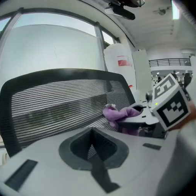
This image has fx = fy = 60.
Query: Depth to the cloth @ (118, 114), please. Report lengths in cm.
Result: 17.0
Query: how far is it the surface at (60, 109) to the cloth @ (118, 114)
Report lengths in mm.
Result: 168
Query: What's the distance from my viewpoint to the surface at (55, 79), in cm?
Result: 13.7
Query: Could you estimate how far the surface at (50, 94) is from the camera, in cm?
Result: 12.7
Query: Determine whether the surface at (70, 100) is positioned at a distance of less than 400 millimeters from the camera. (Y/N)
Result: Y.
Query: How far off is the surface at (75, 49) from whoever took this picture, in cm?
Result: 66.4
